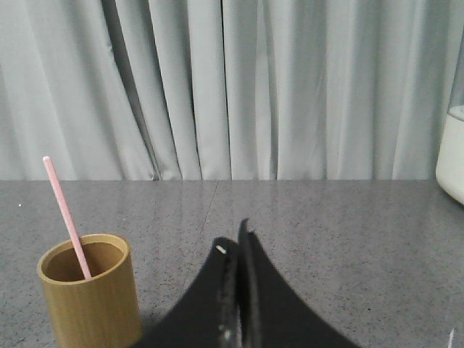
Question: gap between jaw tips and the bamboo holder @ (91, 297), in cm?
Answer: The fingertips are 24.0 centimetres from the bamboo holder @ (91, 297).

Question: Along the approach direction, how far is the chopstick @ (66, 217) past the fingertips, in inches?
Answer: 8.6 inches from the fingertips.

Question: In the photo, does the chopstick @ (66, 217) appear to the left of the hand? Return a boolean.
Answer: True

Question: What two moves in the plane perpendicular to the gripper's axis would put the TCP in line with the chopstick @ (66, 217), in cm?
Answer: To center the chopstick @ (66, 217) on the tool axis, the gripper moves 16.7 centimetres to the left and 10.3 centimetres down.

